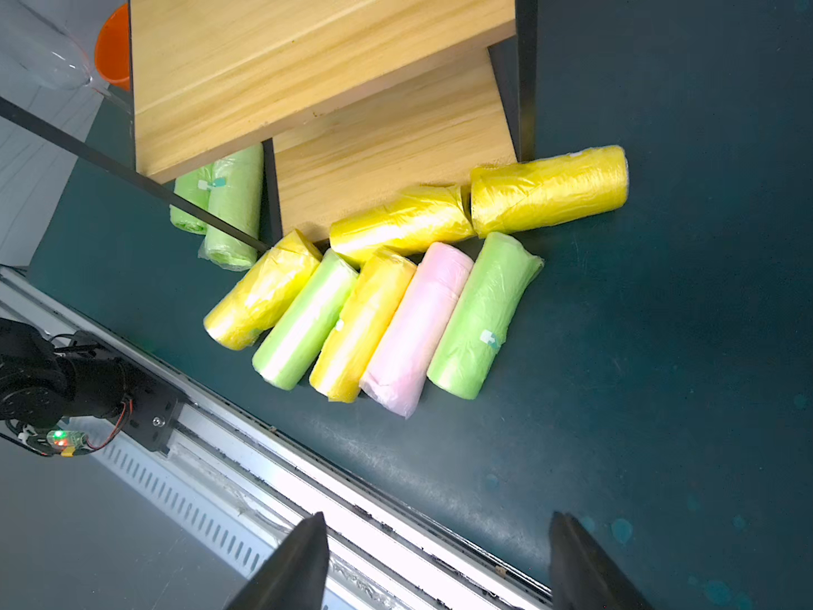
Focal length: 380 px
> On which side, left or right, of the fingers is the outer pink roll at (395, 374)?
It's left for the outer pink roll at (395, 374).
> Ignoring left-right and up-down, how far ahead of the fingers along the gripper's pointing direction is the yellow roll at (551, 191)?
Around 11.2 inches to go.
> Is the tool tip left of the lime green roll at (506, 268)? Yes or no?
Yes.
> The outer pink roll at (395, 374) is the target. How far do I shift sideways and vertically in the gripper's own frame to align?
Move 1.3 inches to the left and 3.9 inches down.
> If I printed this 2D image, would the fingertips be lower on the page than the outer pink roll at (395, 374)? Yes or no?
Yes.
